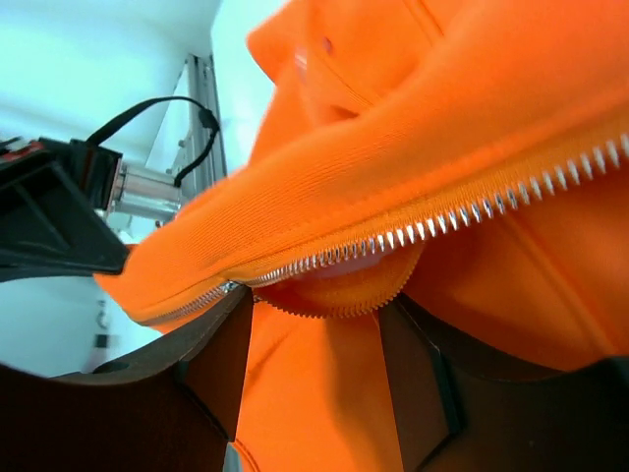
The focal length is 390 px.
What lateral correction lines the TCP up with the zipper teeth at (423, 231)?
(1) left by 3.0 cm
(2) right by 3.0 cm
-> (2)
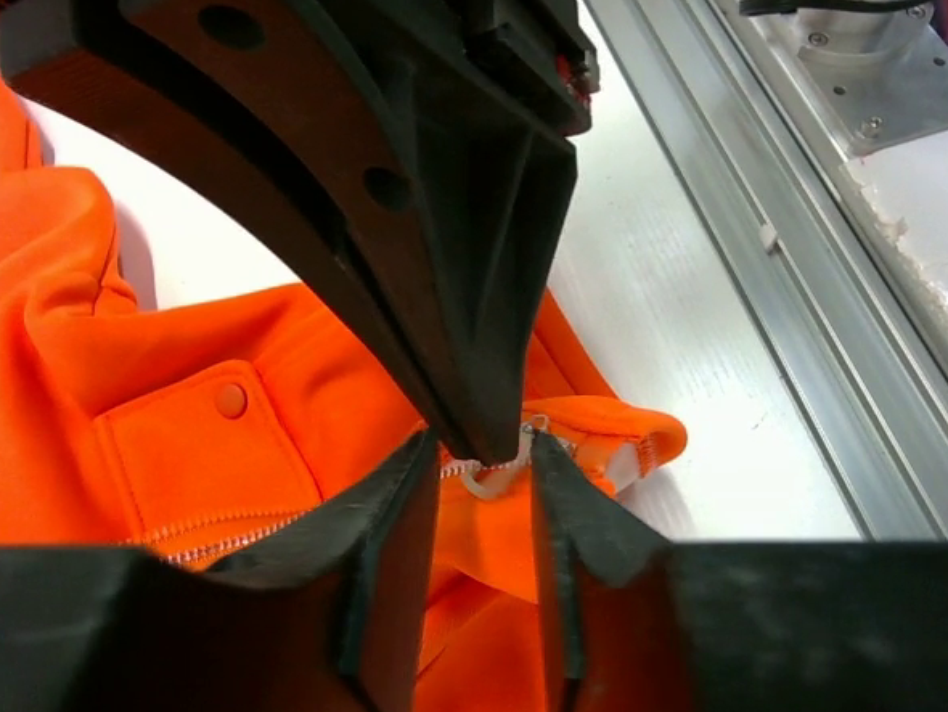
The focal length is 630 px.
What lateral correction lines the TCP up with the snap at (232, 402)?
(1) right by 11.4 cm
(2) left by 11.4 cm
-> (2)
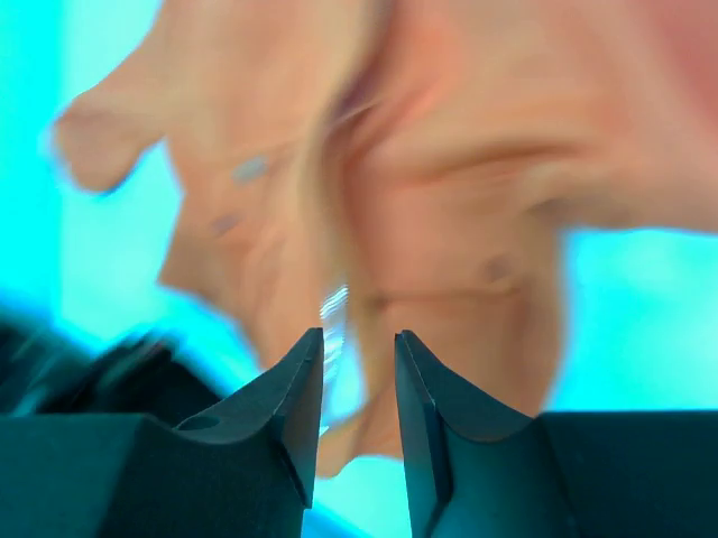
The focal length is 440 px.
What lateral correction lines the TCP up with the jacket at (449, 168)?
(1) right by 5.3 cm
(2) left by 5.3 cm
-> (1)
